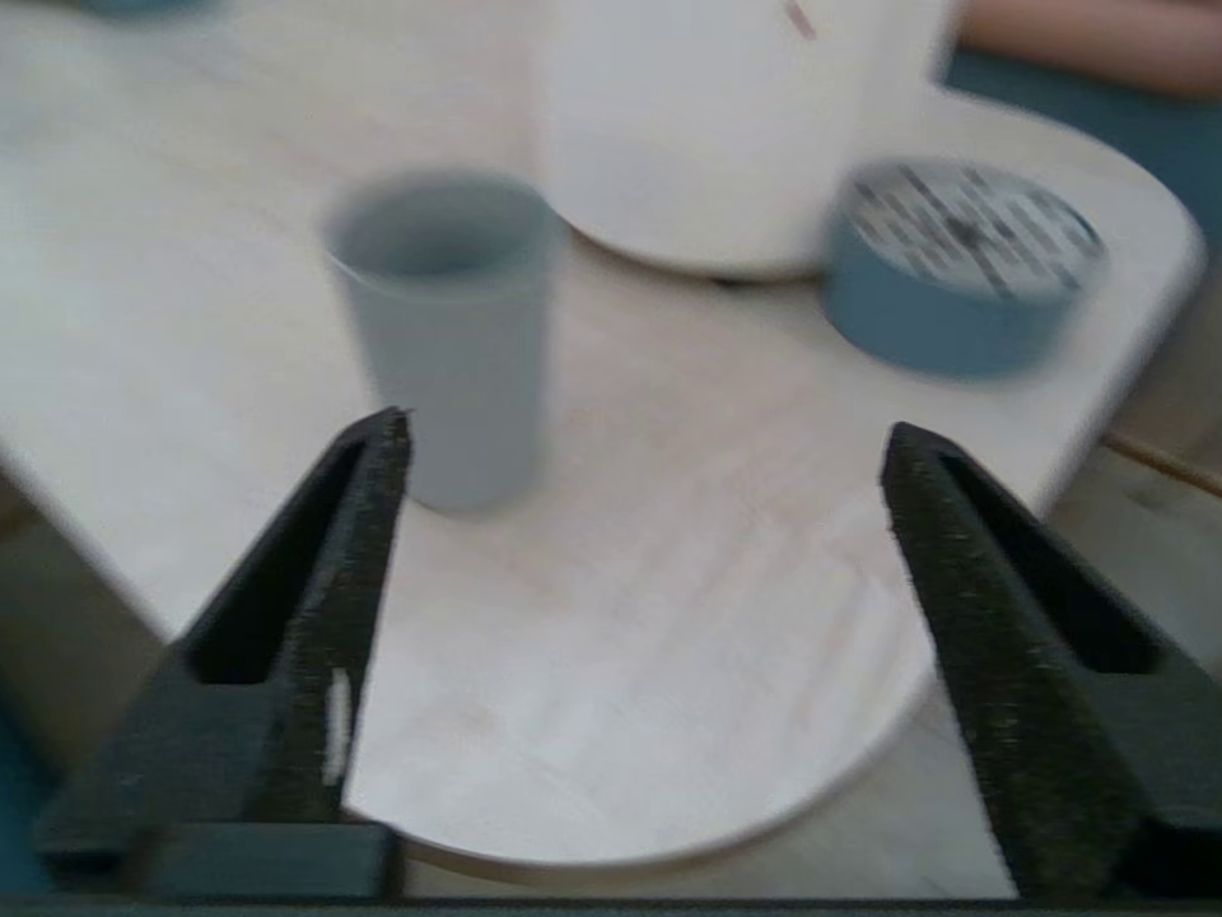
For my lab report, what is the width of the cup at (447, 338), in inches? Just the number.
3.0
